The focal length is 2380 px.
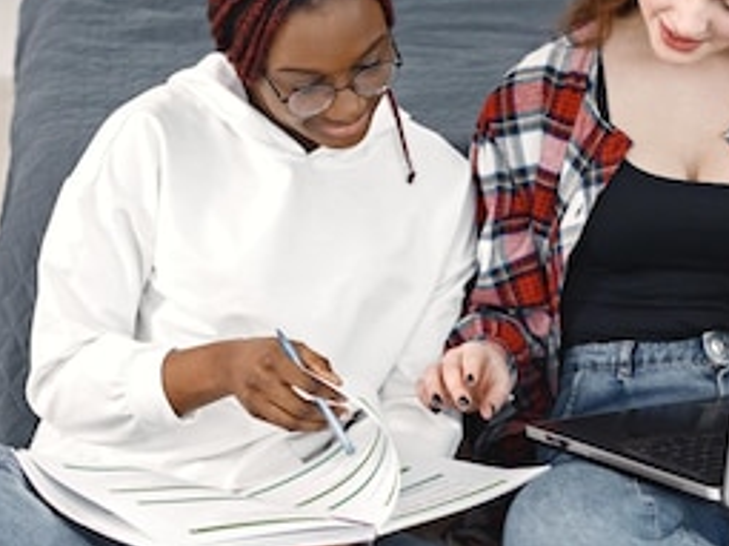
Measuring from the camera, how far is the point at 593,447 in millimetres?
2132

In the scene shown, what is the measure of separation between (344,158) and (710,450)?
427mm

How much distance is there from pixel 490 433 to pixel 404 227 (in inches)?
9.5

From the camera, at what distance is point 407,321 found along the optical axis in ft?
7.35

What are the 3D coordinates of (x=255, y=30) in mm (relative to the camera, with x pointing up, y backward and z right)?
(211, -2084, -94)

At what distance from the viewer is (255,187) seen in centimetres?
216

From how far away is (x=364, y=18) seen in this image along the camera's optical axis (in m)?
2.06

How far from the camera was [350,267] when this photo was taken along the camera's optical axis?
2189mm

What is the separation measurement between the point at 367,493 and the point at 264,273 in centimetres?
29

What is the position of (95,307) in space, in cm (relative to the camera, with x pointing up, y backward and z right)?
(-3, -210, -23)

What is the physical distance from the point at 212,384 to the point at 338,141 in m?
0.28

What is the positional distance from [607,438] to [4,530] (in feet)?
1.77

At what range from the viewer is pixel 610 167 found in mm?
2244

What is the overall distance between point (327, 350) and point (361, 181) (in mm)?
160

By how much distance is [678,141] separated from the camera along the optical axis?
2.26 m

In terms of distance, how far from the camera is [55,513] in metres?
2.09

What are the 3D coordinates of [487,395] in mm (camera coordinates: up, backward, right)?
(-112, -2177, 112)

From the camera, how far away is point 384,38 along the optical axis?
2.09 meters
